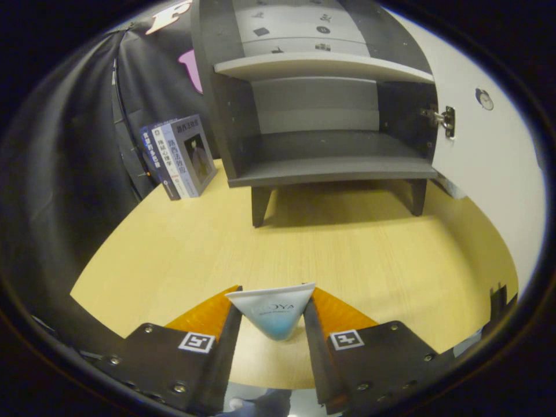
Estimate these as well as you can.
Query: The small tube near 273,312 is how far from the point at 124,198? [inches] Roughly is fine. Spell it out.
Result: thirty-four inches
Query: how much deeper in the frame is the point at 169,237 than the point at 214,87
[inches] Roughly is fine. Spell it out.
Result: seven inches
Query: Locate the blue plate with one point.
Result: blue plate not found
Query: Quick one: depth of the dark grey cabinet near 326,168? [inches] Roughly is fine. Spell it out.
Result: ten inches
